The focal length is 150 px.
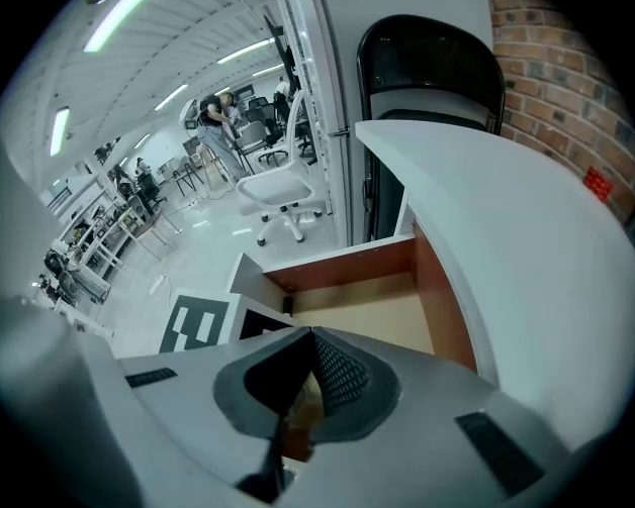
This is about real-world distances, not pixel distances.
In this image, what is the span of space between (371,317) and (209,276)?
50.05 inches

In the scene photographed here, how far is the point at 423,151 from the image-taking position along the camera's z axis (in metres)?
0.063

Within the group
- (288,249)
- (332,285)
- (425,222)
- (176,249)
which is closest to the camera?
(425,222)

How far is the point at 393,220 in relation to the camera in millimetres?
428

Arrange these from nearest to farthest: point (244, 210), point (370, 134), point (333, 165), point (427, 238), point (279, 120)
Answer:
point (370, 134) → point (427, 238) → point (333, 165) → point (244, 210) → point (279, 120)

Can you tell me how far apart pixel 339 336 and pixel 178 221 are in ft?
9.552

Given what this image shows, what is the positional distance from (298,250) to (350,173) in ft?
2.219

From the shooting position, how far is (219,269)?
109.5 cm

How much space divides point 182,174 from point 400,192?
4.066 meters

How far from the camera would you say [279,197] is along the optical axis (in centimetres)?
78.9

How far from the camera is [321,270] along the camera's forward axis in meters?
0.269

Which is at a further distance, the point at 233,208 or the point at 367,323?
the point at 233,208

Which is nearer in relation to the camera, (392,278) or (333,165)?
(392,278)

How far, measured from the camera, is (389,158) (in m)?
0.072

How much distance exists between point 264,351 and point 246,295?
0.191 m

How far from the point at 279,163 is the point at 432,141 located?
2.797 m

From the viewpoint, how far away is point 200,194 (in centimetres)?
227.6

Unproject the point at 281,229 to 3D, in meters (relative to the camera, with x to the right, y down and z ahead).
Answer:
(-0.286, -0.194, 1.189)

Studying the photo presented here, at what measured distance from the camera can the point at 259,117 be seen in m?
1.833

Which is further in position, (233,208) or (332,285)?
(233,208)

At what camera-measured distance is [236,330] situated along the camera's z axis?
6.9 centimetres

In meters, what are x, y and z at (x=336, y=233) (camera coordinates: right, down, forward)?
(0.130, -0.141, 1.053)

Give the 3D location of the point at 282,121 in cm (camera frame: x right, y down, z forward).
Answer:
(-56.9, -220.2, 202.2)
